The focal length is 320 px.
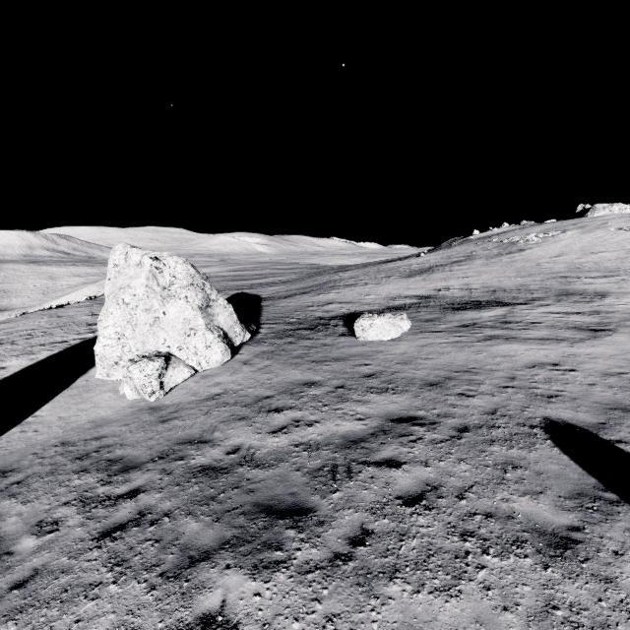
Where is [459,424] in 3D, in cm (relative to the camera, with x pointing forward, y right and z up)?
(811, 371, -283)

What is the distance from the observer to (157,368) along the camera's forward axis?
12.1 m

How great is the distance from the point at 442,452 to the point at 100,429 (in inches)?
429

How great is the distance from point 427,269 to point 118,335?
3499 cm

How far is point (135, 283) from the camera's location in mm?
13055

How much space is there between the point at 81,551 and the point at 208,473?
249 centimetres

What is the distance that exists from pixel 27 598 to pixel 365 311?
2012cm

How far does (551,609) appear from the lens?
13.2 feet

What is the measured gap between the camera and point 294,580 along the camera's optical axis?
4.58 metres

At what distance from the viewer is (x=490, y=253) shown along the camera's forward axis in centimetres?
4269

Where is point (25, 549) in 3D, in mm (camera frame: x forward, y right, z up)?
(6215, -5720, -4632)

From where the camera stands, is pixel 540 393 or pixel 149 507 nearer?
pixel 149 507

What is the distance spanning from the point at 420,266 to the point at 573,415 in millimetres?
36155

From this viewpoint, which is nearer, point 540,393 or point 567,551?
point 567,551

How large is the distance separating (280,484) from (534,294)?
23424mm

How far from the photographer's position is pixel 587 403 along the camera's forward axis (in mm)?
8789

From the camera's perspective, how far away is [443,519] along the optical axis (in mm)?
5418

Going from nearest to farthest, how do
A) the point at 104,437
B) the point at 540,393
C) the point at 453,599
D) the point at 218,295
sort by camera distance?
the point at 453,599
the point at 540,393
the point at 104,437
the point at 218,295

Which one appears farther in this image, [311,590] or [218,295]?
[218,295]

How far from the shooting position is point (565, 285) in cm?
2466

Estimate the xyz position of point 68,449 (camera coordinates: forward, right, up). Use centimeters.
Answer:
(978, -766, -417)

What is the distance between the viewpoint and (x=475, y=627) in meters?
3.90

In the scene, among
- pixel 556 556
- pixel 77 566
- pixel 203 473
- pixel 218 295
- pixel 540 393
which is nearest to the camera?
pixel 556 556
